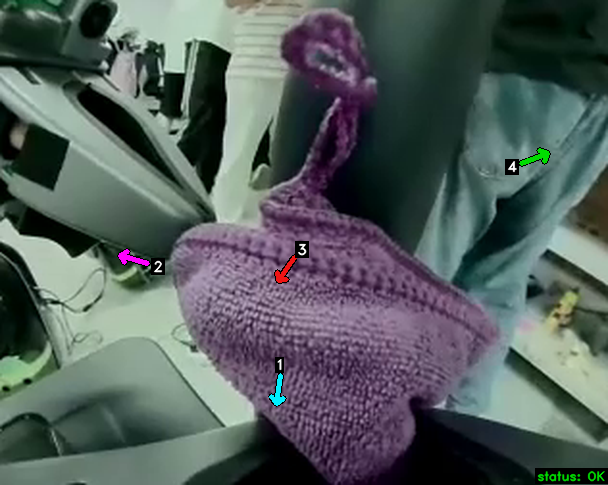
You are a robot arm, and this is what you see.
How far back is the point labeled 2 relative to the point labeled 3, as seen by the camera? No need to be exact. 98 centimeters
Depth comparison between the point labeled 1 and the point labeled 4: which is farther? the point labeled 4
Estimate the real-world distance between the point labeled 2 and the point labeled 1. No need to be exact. 119 centimeters
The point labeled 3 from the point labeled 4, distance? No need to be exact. 44 centimeters
